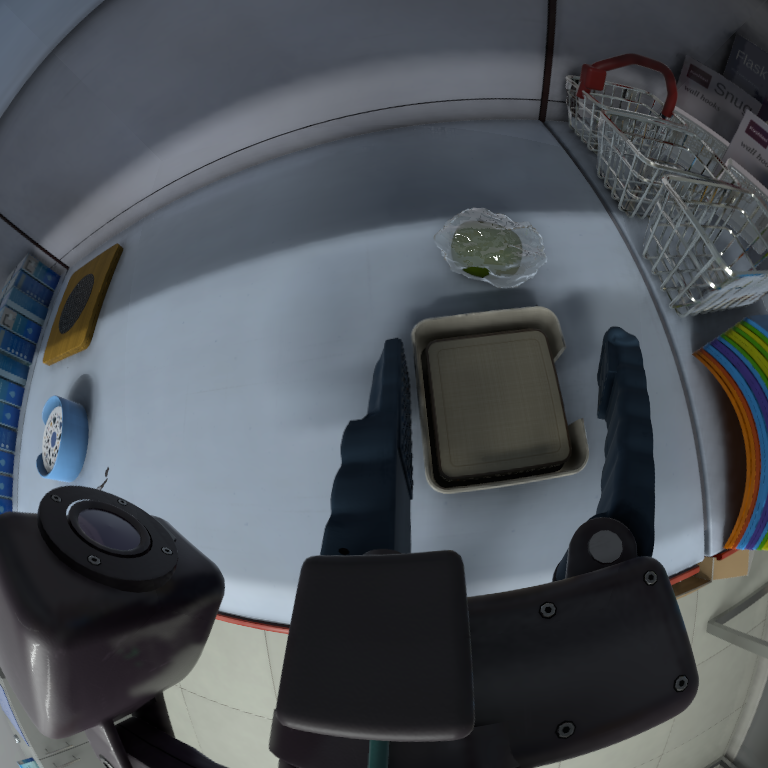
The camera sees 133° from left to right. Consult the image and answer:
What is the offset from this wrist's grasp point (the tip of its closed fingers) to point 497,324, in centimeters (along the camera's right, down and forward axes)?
(6.0, -2.5, 0.1)

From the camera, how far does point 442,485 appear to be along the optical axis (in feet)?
0.65

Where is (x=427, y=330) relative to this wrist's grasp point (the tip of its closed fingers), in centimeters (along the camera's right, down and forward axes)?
(1.4, -2.1, 0.4)

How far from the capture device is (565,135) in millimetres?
290

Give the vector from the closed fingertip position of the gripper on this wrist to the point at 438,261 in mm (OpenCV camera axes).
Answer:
(30, -87, 52)

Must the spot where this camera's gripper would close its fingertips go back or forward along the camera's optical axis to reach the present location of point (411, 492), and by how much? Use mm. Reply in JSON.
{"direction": "back", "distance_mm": 67}

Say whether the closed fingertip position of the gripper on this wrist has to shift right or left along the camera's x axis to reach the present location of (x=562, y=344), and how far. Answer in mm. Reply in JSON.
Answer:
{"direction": "right", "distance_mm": 93}

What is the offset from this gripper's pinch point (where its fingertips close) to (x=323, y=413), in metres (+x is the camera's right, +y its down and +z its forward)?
(-0.057, 0.035, 0.029)

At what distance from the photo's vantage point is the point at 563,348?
0.586 ft

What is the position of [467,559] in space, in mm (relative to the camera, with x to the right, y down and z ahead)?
(53, 111, 184)

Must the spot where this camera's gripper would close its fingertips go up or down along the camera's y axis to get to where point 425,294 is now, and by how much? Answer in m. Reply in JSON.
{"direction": "up", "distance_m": 0.056}

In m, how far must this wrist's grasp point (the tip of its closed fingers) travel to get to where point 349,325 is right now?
0.07

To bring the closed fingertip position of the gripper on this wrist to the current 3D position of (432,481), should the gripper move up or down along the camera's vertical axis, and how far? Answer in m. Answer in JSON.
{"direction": "down", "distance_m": 0.065}

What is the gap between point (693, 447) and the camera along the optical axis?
6.66 inches

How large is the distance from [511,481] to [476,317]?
9.9cm

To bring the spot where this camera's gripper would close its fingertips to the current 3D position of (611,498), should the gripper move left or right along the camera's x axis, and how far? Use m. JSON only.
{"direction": "right", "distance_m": 0.060}

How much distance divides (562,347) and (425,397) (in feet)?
0.31

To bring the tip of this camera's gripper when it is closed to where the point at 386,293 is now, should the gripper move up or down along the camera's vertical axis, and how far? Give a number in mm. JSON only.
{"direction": "up", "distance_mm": 58}

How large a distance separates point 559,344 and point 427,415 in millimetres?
96

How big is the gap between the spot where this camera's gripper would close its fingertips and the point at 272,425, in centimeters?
11.2
